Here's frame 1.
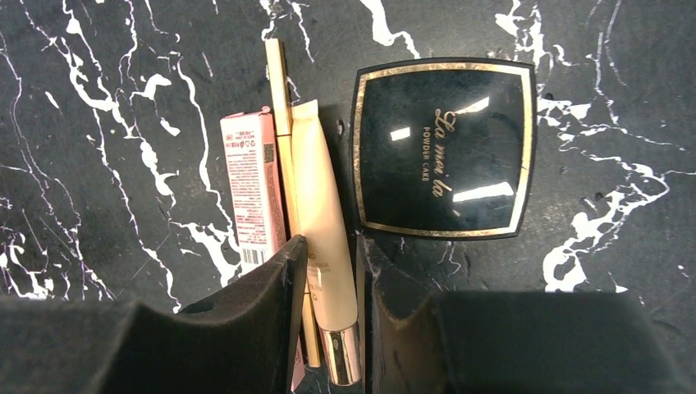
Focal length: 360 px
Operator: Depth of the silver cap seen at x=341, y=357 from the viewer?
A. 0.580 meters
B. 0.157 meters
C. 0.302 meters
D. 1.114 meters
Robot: B
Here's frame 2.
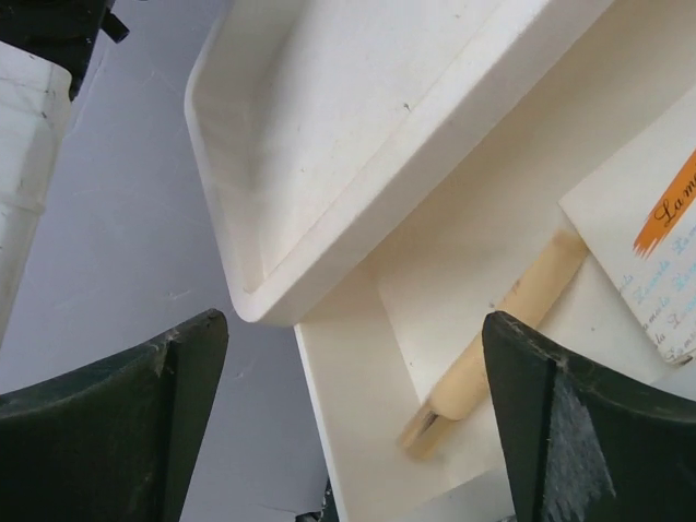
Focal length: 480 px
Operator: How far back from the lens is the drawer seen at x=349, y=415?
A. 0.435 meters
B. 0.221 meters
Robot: B
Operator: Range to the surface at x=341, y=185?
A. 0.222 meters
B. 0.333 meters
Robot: A
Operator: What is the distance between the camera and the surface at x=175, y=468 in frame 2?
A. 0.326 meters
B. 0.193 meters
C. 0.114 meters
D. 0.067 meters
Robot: C
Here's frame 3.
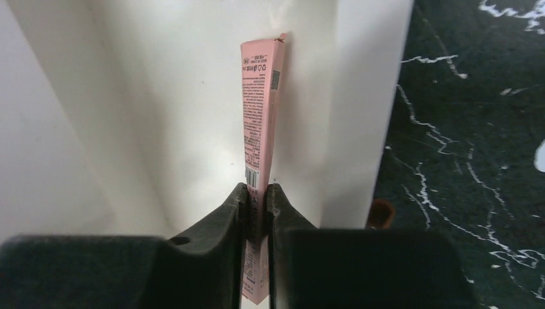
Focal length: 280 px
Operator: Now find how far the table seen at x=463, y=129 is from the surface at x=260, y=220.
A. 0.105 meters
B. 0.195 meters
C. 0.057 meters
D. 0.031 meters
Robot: A
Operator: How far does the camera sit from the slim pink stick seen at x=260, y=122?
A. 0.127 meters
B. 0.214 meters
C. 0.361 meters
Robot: A
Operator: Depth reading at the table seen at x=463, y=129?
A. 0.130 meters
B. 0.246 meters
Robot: A
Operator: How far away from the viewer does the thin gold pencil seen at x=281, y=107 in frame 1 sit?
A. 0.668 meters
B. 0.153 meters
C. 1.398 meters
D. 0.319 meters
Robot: B
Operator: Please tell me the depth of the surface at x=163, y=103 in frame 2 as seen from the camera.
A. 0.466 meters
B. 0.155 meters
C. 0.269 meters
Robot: A
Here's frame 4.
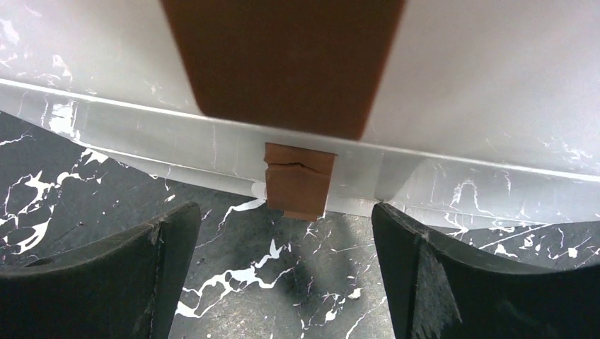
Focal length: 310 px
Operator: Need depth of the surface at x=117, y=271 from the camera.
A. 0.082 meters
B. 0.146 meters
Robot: A
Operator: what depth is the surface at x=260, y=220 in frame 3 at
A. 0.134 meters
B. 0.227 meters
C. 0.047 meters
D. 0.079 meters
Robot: A
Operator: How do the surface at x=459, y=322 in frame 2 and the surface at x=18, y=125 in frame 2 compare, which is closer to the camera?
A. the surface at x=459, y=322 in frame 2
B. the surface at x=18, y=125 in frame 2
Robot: B
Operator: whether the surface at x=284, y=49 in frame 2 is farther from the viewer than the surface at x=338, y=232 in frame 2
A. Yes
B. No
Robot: A
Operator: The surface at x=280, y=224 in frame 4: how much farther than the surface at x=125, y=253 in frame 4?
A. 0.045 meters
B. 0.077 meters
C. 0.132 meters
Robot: C
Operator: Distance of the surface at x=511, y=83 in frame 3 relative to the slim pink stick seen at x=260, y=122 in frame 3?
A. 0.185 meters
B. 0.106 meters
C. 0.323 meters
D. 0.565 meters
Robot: B
